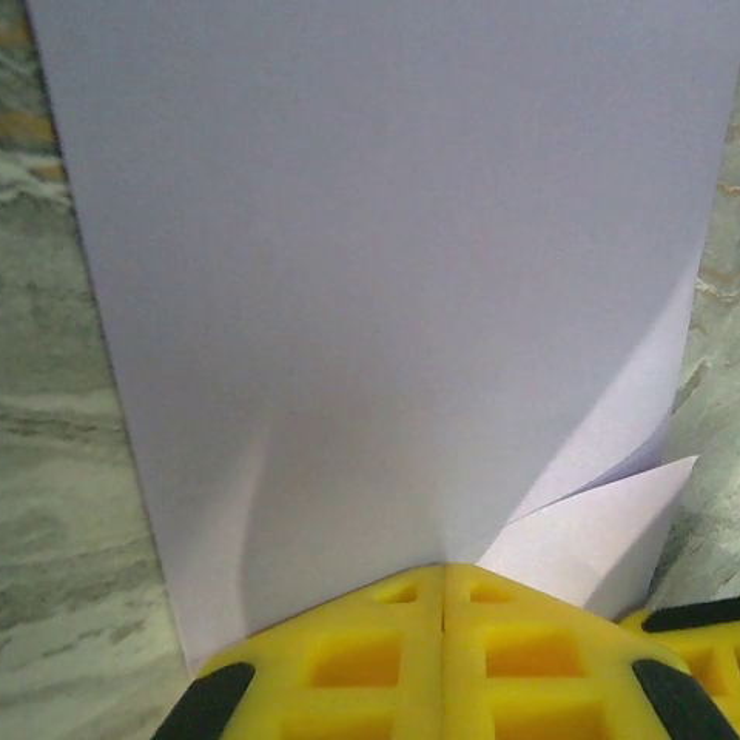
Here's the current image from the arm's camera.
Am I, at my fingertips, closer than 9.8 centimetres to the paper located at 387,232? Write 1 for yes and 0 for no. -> 1
